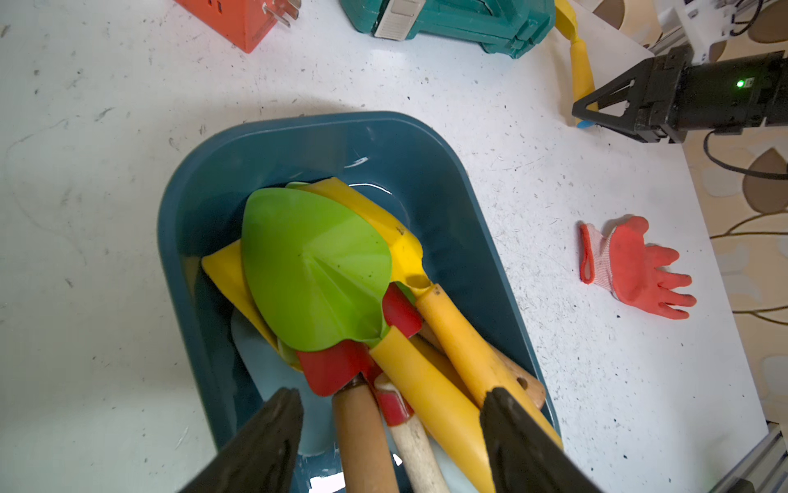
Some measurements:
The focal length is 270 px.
Input: Is the straight-line distance between the gripper's fingertips and the storage box at (384, 140) at most 0.38 m? True or false?
Output: true
Input: which way from the green-bladed shovel at (311, 272) are the jaws in the image, right or left?
Output: right
Input: Tell me whether the storage box at (384, 140) has to head closer to the camera or farther from the camera to reach the green-bladed shovel at (311, 272).
Output: closer
